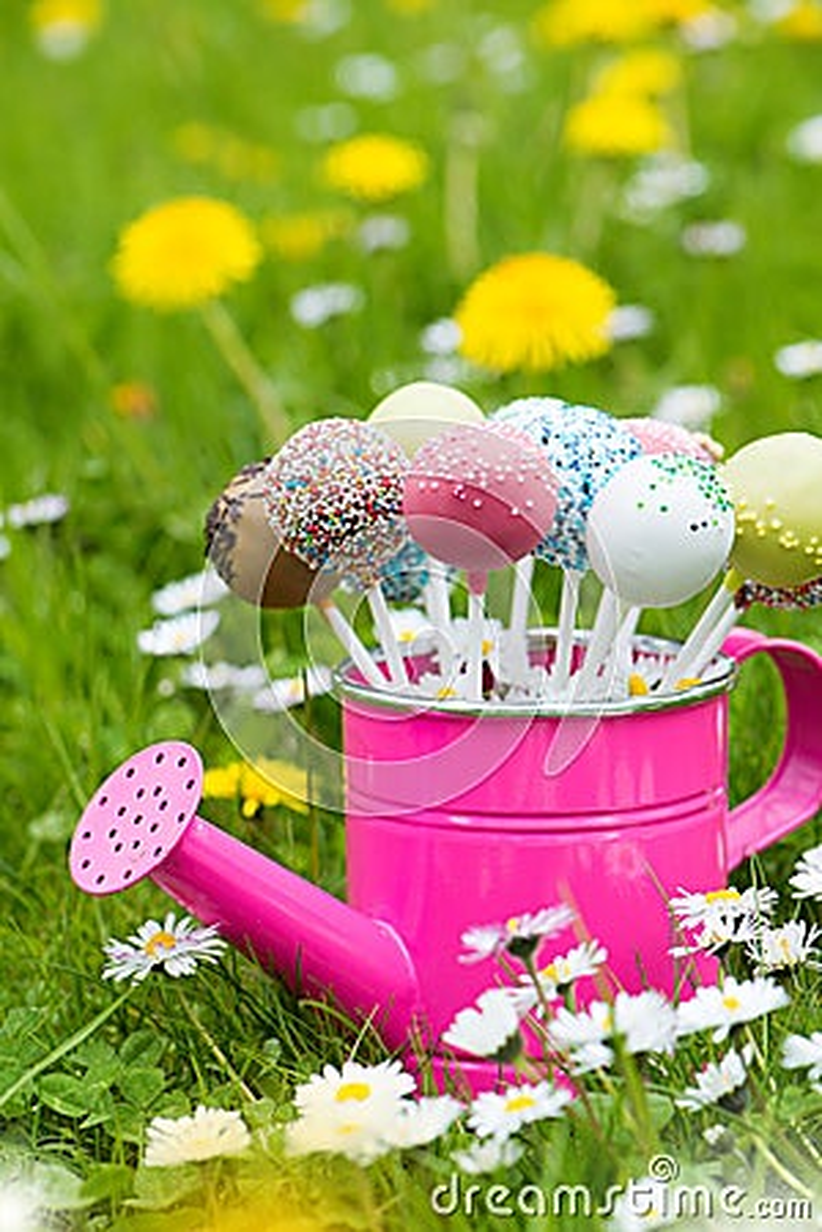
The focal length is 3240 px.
width across the cake pop with sprinkles at (343, 510) (meters): 0.033
the white cake pop at (661, 529) breadth (meters): 0.039
the white lollipop stick at (475, 636) width (real) (meters): 0.004
